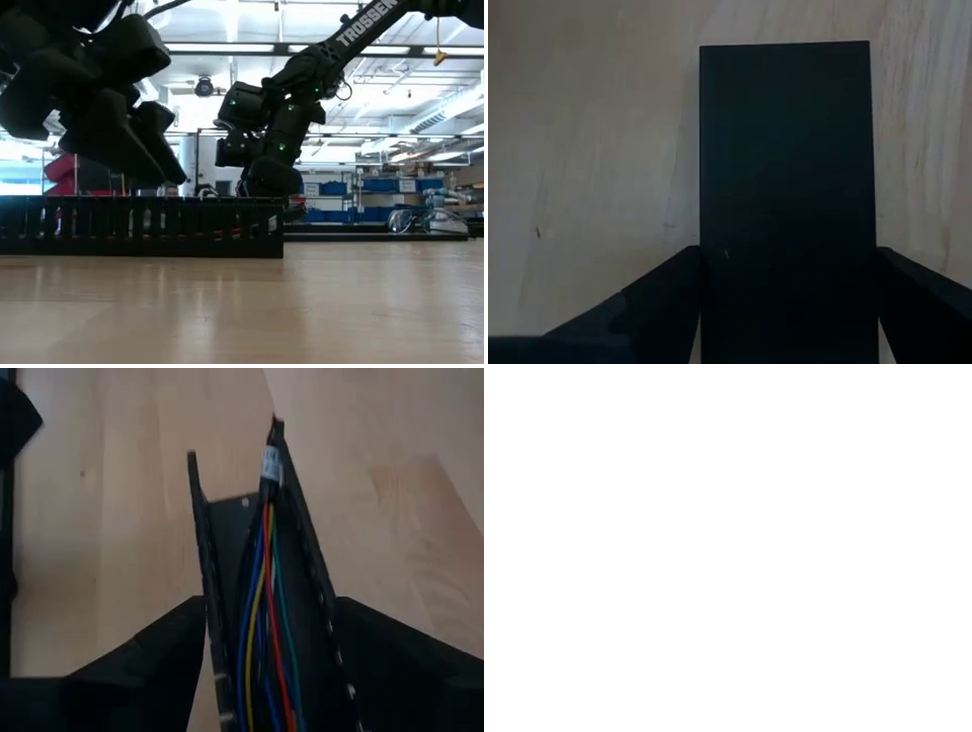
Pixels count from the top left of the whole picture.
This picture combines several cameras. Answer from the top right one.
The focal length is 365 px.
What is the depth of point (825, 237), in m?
0.095
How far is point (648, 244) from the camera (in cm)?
10.2
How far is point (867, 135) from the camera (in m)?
0.094
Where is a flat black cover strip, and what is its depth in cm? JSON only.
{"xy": [783, 147], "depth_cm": 9.5}
